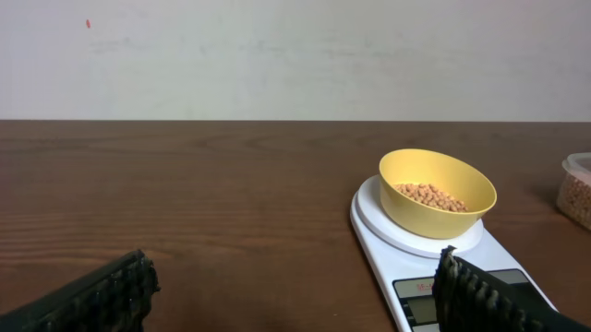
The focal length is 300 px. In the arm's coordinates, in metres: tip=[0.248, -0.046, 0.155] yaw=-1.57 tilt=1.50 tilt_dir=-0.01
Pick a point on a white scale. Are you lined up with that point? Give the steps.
White scale: at (403, 254)
Going straight down, the gripper lands: below the image
Offset right in the image: about 0.116 m
Offset up in the image: about 0.147 m
Image right, in the arm's axes = (cos(yaw), sin(yaw)) = (cos(-1.57), sin(-1.57)) = (0.001, -1.000)
Image up, in the arm's axes = (-sin(yaw), cos(yaw)) = (1.000, 0.001)
Move = offset right * image right + offset up * image up = 0.116 * (0.001, -1.000) + 0.147 * (1.000, 0.001) = (0.147, -0.116) m
Goal = tip + move = (0.248, -0.046) + (0.147, -0.116) = (0.395, -0.162) m
Length of the move = sqrt(0.147^2 + (-0.116)^2) = 0.187 m
Lined up (within 0.02 m)? 0.187 >= 0.02, so no
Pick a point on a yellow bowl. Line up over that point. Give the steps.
Yellow bowl: at (416, 166)
Going straight down, the gripper lands: below the image
Offset right in the image: about 0.152 m
Offset up in the image: about 0.251 m
Image right, in the arm's axes = (cos(yaw), sin(yaw)) = (cos(-1.57), sin(-1.57)) = (0.001, -1.000)
Image up, in the arm's axes = (-sin(yaw), cos(yaw)) = (1.000, 0.001)
Move = offset right * image right + offset up * image up = 0.152 * (0.001, -1.000) + 0.251 * (1.000, 0.001) = (0.251, -0.152) m
Goal = tip + move = (0.248, -0.046) + (0.251, -0.152) = (0.499, -0.198) m
Length of the move = sqrt(0.251^2 + (-0.152)^2) = 0.293 m
Already lined up (within 0.02 m)? 0.293 >= 0.02, so no
